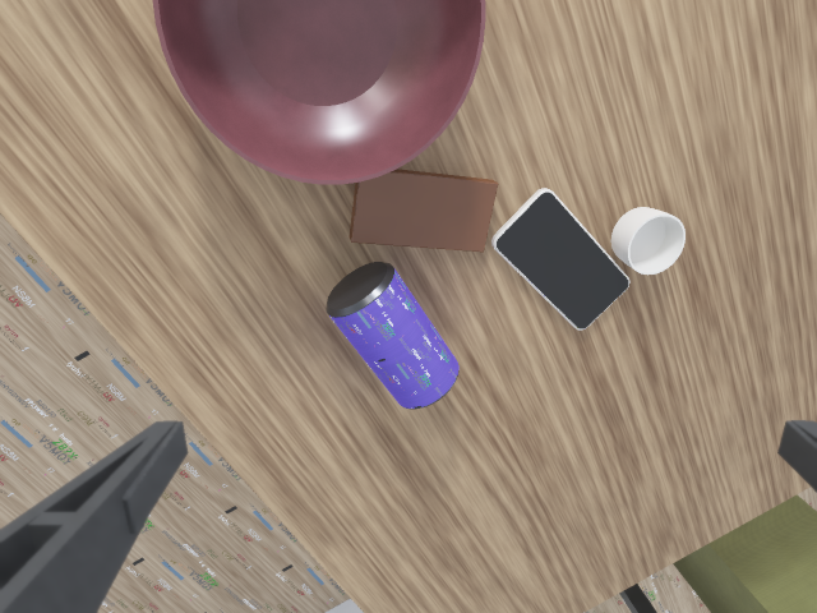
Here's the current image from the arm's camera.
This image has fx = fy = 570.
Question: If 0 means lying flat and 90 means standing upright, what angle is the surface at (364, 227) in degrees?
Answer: About 0 deg

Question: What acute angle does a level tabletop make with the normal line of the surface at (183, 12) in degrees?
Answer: About 33 deg

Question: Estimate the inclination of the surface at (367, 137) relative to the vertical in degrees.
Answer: About 43 deg

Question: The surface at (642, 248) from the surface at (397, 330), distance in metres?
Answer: About 0.261 metres

